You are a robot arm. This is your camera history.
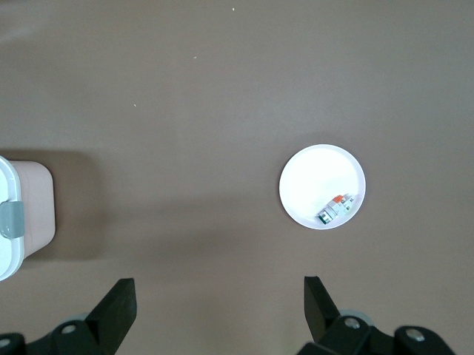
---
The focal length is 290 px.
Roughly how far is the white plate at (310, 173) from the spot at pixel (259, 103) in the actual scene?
Around 0.190m
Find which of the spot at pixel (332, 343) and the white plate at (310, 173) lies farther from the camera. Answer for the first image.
The white plate at (310, 173)
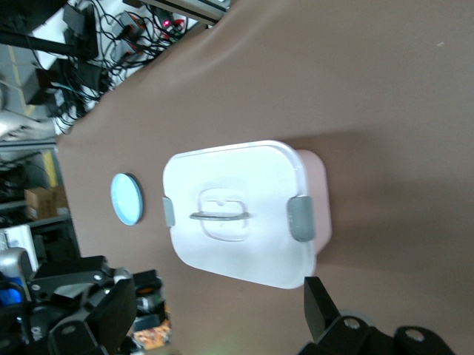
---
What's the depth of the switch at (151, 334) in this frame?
Around 0.296m
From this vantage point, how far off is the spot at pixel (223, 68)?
Around 0.662m
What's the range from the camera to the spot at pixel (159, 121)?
Around 0.844m
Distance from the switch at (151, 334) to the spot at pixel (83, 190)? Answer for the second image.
Around 1.154m
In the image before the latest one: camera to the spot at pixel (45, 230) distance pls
Around 0.605m
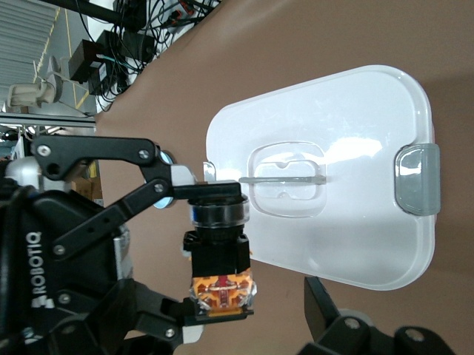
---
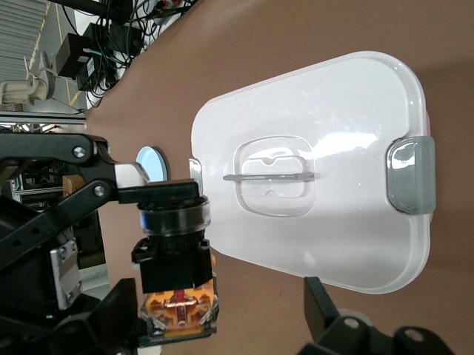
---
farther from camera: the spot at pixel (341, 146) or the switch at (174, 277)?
The spot at pixel (341, 146)
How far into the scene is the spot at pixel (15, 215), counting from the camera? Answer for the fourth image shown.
Around 0.130m
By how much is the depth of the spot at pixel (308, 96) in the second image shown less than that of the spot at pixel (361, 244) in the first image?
0.099m
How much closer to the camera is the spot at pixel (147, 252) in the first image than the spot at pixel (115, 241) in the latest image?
0.538m
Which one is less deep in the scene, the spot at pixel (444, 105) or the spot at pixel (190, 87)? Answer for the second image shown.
The spot at pixel (444, 105)
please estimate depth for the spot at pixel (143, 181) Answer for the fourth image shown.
Around 0.129m
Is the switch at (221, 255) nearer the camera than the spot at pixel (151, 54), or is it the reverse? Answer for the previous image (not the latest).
The switch at (221, 255)
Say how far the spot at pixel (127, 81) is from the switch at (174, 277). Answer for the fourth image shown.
Around 0.995m
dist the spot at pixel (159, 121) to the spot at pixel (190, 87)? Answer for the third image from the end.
Around 0.165m
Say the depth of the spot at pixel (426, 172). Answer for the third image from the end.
Around 0.438m
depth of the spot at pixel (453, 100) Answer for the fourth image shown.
Around 0.338m
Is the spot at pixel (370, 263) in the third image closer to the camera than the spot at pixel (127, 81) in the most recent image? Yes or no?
Yes
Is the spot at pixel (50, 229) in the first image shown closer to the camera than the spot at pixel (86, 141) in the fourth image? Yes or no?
No
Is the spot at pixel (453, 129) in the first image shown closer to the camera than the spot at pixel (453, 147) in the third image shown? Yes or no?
No
